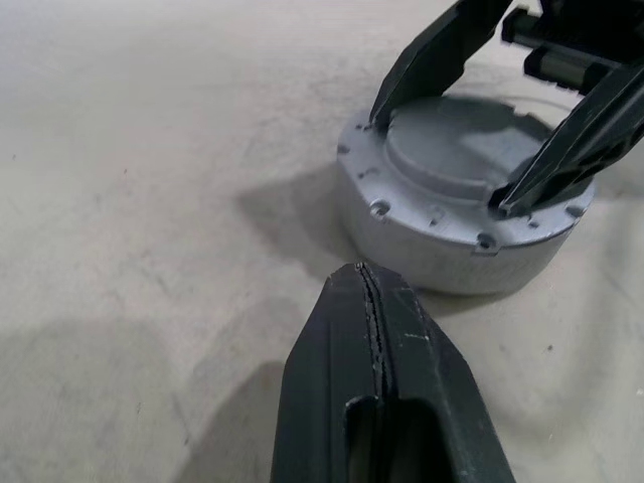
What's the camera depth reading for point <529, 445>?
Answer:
105 mm
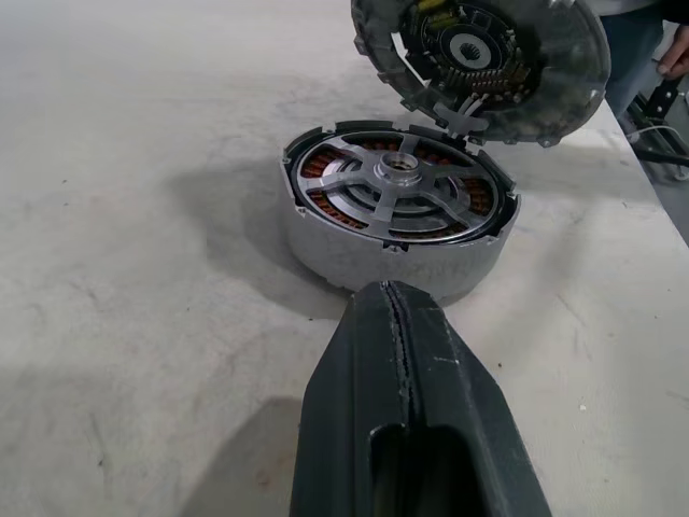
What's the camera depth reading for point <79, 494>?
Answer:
87 mm
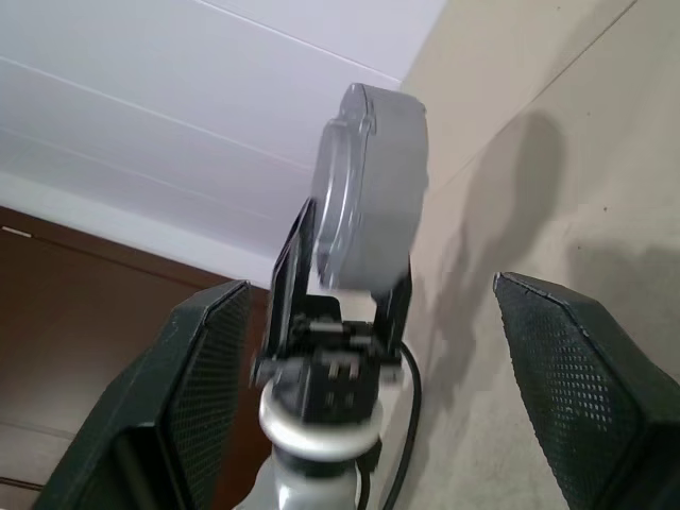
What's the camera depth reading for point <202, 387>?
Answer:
70 mm
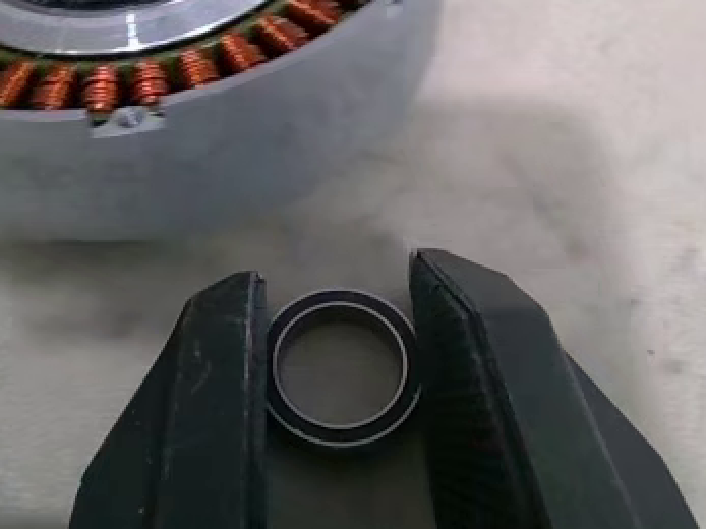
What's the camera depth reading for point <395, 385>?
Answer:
101 mm
